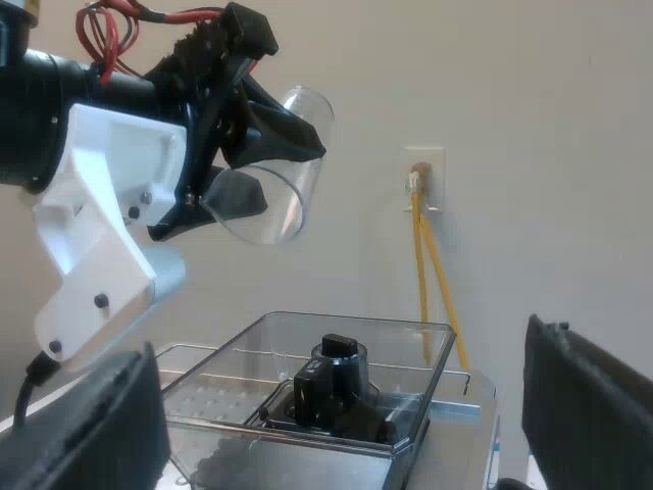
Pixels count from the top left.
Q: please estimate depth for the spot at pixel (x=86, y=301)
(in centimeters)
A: 25.3 cm
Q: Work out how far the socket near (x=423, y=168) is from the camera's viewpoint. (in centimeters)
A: 106.7 cm
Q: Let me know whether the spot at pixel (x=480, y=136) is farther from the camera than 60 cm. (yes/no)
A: yes
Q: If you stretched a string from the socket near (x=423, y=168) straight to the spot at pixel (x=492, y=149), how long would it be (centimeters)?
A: 11.6 cm
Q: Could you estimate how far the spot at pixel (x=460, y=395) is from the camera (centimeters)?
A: 43.2 cm
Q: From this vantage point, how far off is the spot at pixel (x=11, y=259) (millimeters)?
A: 1388 mm
